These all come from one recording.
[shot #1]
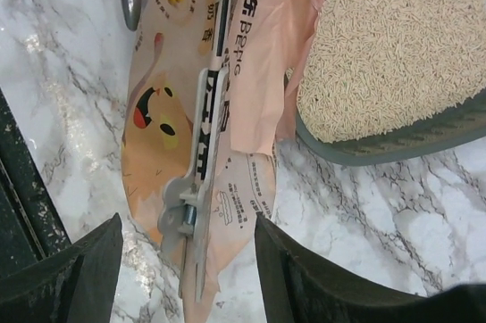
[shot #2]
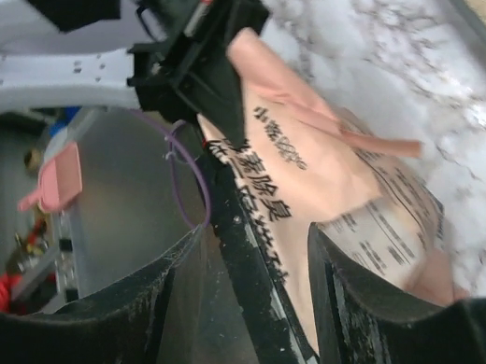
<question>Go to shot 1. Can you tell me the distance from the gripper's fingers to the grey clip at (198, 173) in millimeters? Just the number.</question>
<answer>46</answer>
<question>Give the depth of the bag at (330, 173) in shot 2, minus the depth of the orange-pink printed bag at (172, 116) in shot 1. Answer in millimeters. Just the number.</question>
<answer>67</answer>
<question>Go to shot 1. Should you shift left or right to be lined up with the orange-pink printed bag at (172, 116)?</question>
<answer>left</answer>
